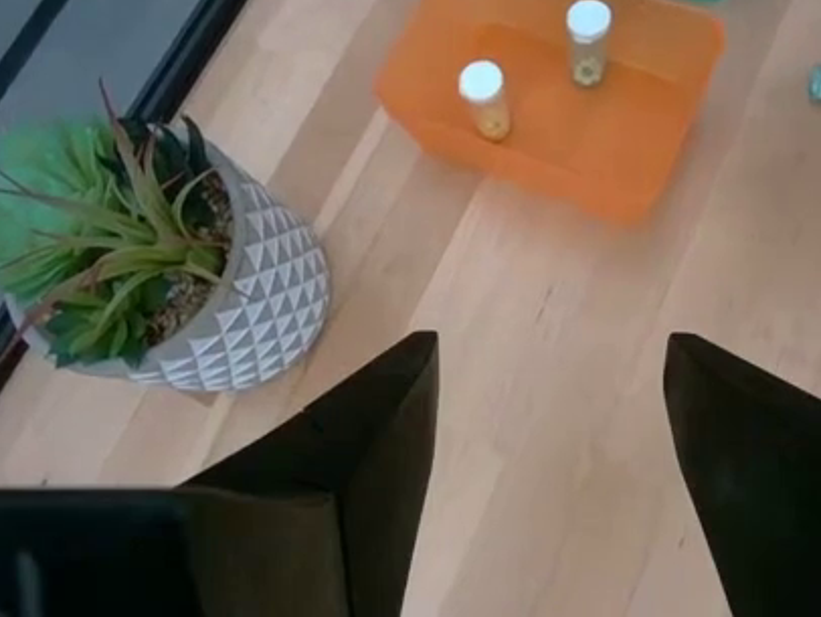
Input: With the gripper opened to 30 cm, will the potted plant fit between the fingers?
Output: Yes
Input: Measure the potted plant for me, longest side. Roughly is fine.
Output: 19 cm
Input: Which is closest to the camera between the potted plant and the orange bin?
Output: The potted plant
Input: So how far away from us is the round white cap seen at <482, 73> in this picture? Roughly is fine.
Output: 39 cm
